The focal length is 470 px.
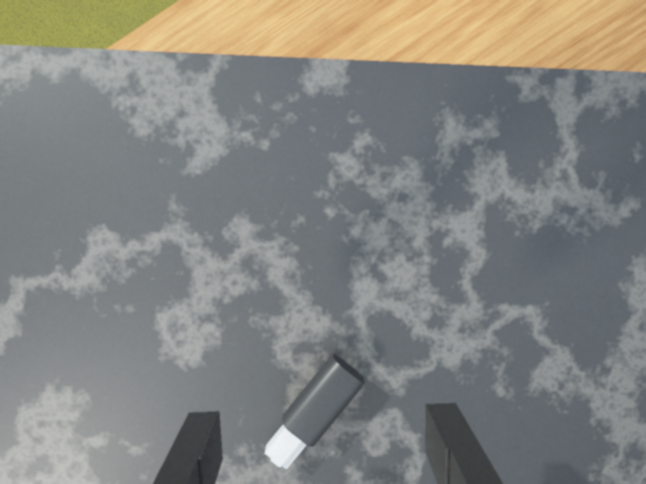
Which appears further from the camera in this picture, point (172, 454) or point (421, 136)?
point (421, 136)

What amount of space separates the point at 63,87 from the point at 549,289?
0.229 meters

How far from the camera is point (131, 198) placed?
202 mm

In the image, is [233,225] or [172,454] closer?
[172,454]

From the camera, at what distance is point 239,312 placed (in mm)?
207

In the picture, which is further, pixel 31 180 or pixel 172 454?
pixel 31 180

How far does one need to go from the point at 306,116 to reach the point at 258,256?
6.4 centimetres

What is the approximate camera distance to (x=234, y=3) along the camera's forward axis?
0.199 meters

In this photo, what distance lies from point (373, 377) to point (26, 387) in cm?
15.3

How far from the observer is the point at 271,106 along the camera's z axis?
20.1 cm

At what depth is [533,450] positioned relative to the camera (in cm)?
21.6

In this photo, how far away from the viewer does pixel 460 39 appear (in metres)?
0.203

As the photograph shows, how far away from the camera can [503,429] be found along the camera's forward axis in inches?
8.45

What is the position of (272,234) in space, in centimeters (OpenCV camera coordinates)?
(-2.2, -0.3, 20.5)

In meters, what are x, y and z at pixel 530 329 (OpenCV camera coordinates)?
(0.094, 0.040, 0.212)

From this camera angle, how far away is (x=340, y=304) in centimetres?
20.8

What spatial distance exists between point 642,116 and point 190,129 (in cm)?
19.9
